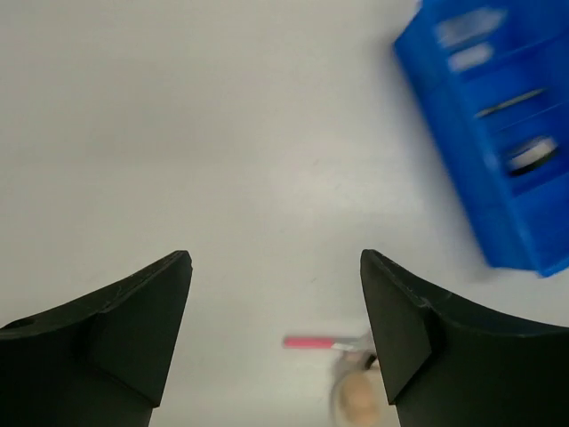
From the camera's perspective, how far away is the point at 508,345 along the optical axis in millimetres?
50

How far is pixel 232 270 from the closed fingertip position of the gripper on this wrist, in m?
0.299

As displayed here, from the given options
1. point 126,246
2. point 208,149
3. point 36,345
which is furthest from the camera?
point 208,149

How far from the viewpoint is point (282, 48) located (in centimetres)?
48.2

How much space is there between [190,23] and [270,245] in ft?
1.042

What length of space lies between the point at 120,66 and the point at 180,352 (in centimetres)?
36.9

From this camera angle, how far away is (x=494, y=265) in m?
0.472

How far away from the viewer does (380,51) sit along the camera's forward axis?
0.506 metres

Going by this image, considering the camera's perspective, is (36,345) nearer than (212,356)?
Yes

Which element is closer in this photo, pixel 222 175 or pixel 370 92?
pixel 222 175

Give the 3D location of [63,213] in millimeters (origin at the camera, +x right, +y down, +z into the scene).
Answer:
(-269, -5, 414)

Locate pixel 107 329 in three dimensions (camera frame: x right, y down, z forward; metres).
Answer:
(-0.043, 0.026, 0.082)

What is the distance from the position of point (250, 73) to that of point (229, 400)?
0.422 meters

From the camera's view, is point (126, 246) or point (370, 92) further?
point (370, 92)

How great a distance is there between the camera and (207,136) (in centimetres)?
45.2

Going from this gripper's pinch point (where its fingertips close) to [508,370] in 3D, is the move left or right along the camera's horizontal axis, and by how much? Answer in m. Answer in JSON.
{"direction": "right", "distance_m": 0.040}

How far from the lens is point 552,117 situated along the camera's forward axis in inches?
18.01

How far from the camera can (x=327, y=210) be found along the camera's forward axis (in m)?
0.466

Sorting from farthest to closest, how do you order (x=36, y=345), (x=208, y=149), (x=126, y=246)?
(x=208, y=149) → (x=126, y=246) → (x=36, y=345)

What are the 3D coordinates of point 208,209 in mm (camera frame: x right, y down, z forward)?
(-100, -11, 442)

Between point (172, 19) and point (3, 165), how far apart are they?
281mm

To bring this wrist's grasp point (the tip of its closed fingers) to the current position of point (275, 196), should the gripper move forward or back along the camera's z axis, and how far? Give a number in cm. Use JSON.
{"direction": "forward", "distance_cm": 30.8}

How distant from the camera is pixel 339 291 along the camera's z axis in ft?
1.497

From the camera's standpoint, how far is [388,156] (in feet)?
1.602

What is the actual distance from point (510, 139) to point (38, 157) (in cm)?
61.8

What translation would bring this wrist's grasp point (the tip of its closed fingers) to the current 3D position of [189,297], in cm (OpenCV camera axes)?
(-11.3, 8.1, 27.6)

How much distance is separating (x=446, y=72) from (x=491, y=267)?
0.896 ft
